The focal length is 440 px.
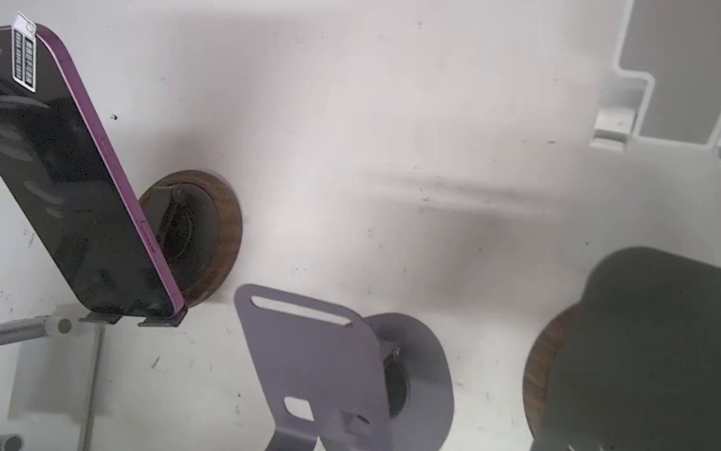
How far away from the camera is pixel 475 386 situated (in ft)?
0.741

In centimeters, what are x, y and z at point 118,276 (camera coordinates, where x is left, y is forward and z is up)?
(13.6, 26.4, -2.9)

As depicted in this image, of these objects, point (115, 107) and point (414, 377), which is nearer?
point (414, 377)

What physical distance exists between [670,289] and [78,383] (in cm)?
35.8

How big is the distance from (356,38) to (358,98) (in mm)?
45

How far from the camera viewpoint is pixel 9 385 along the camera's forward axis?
1.111 feet

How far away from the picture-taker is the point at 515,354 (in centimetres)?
22.3

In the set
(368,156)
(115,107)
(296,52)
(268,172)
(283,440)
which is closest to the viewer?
(283,440)

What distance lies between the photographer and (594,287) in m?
0.137

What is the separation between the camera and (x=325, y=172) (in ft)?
0.985

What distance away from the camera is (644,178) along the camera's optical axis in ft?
0.735

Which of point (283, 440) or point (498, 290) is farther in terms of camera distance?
point (498, 290)

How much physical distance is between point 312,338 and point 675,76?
174 millimetres

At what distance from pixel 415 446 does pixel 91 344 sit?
24.0cm

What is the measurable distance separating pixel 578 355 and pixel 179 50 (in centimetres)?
36.4

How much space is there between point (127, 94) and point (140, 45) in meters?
0.042

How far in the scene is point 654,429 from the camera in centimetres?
13.5

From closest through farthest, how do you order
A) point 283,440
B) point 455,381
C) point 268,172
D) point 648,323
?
point 648,323, point 283,440, point 455,381, point 268,172

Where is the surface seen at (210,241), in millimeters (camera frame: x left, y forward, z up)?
(97, 302, -11)

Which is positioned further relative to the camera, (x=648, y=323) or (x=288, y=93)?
(x=288, y=93)

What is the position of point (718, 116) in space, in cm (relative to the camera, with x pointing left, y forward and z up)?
(-15.0, 17.2, 4.2)

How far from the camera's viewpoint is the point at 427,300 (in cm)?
24.9

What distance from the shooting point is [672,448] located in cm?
13.3
